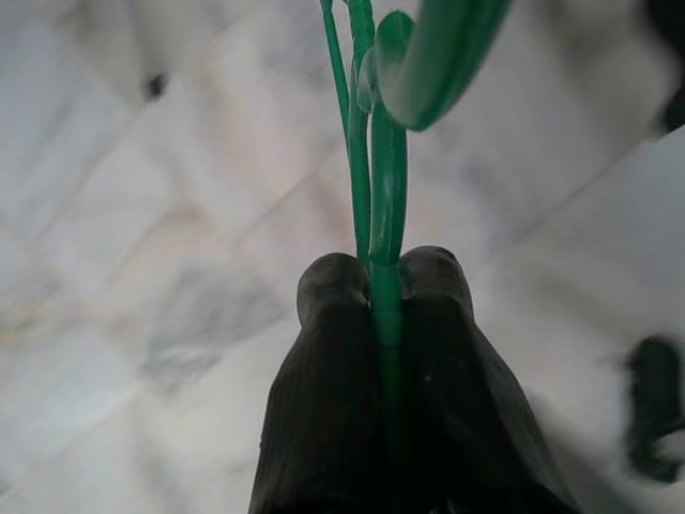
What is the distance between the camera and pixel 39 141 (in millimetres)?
751

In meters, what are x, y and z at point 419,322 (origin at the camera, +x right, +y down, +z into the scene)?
(0.012, 0.010, 0.069)

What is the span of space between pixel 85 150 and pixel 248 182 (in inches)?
13.26

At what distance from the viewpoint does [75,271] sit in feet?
2.388

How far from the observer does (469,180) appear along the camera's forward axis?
0.583 meters

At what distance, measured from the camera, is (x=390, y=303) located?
7.4cm

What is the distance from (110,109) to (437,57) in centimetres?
80.1

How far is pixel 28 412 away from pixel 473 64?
0.949 metres

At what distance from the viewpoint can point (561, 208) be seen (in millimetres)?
577

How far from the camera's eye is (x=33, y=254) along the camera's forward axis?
747 mm

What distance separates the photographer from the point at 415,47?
0.074 metres

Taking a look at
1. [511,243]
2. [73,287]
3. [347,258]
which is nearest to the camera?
[347,258]

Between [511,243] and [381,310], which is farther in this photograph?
[511,243]

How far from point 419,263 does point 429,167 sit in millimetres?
525

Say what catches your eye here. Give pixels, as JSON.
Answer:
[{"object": "green wire hanger", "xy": [370, 160]}]

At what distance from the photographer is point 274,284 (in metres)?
0.608

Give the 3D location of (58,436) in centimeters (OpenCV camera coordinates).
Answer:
(-49.6, 30.9, 75.2)
